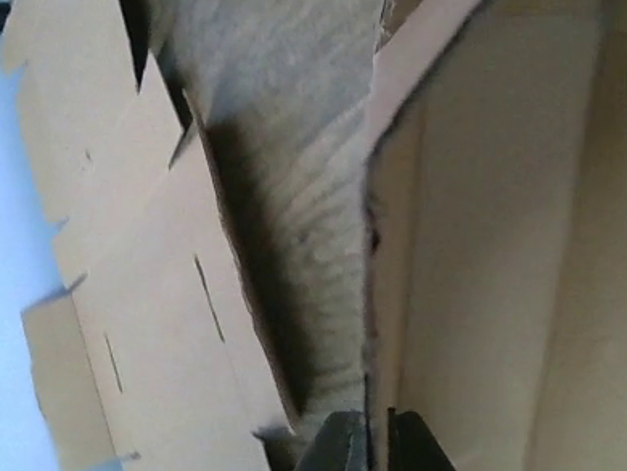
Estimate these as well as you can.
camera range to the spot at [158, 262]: 48.2cm
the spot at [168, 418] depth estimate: 52.6cm
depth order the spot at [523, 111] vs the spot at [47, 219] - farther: the spot at [47, 219]
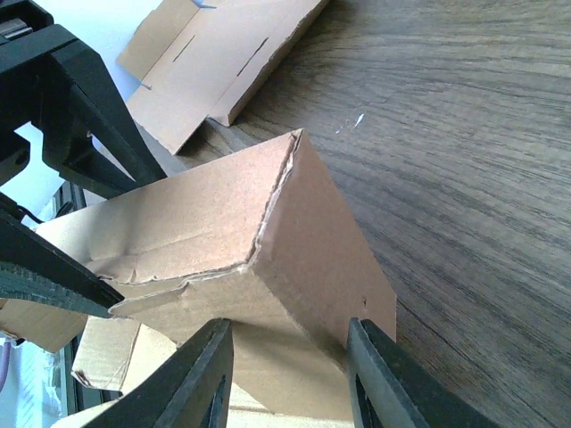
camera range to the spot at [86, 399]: 28.0cm
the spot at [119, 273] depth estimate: 11.6cm
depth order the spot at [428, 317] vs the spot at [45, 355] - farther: the spot at [45, 355]
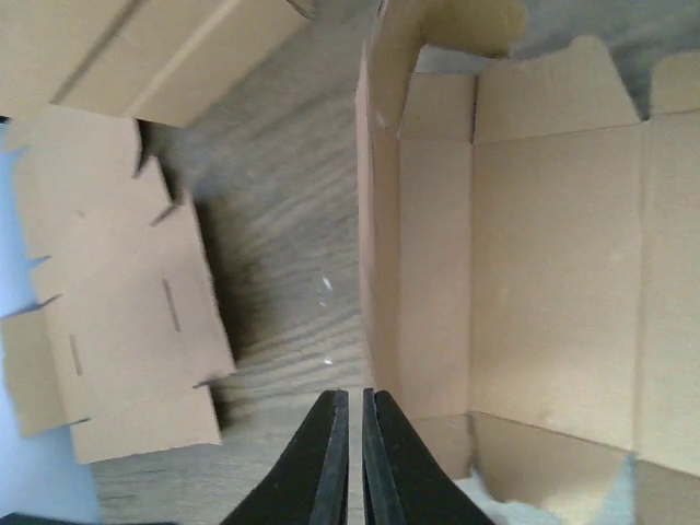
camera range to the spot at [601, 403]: 19.3cm
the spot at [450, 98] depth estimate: 22.6cm
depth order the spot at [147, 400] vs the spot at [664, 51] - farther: the spot at [147, 400]
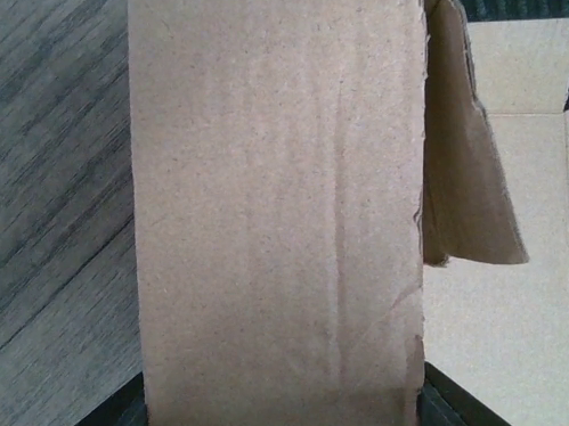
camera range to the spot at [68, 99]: 15.6cm
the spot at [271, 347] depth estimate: 7.4cm
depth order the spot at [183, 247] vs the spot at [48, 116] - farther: the spot at [48, 116]
